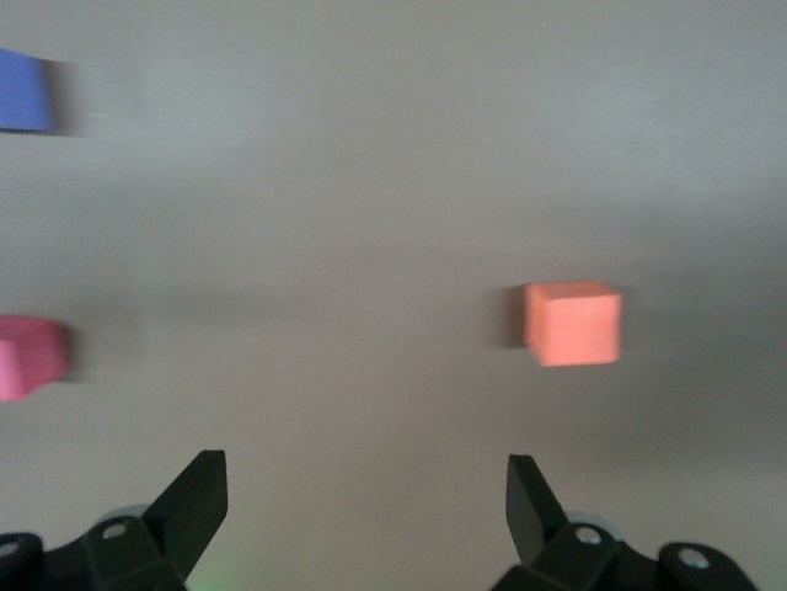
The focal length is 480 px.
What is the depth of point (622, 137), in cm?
41.2
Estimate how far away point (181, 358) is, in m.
0.48
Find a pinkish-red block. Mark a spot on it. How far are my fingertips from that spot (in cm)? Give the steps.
Where the fingertips would meet: pixel (367, 481), depth ≈ 16.4 cm
Pinkish-red block: pixel (33, 356), depth ≈ 44.5 cm
Ahead = object depth − fingertip depth = 44.5 − 16.4 = 28.1 cm
Right of the fingertips ≈ -33.2 cm
Down from the fingertips ≈ -1.0 cm
Distance = √(ahead² + right² + down²) = √(28.1² + (-33.2)² + (-1.0)²) = 43.5 cm
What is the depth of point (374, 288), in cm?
45.6
